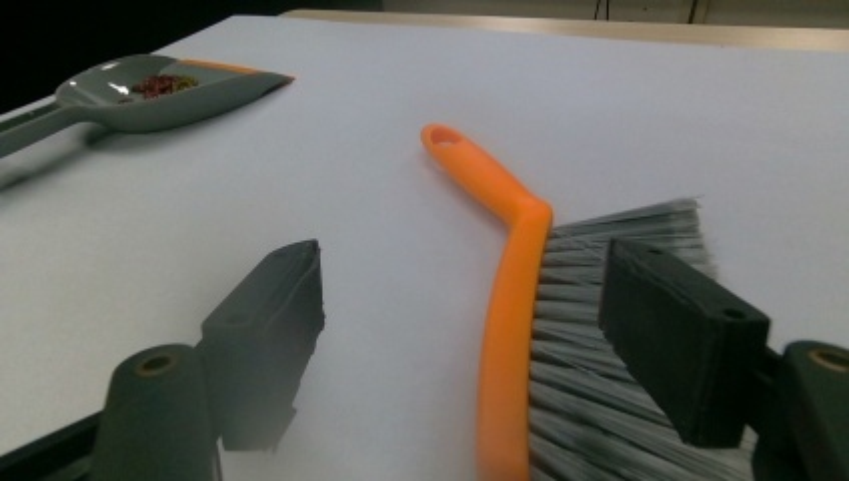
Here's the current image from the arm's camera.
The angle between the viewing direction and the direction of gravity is 48°.
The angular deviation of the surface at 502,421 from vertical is 84°.
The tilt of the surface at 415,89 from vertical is 90°.
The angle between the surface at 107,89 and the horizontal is 22°.
